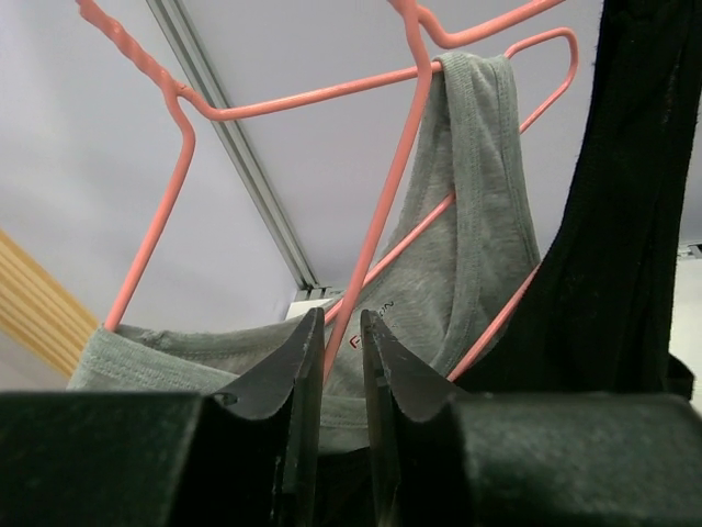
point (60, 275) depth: 15.0 inches
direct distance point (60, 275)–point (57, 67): 7.9 inches
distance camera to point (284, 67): 23.0 inches
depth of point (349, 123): 24.7 inches
